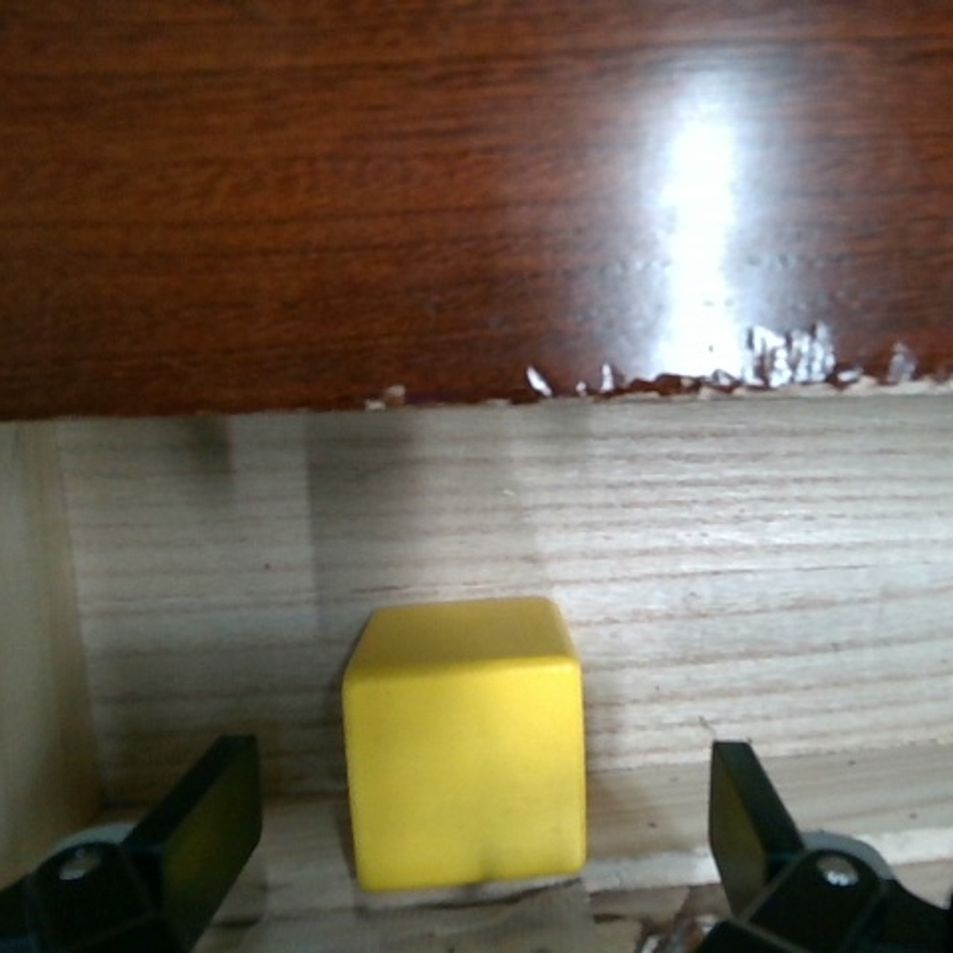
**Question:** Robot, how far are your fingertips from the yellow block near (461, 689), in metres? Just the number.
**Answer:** 0.018

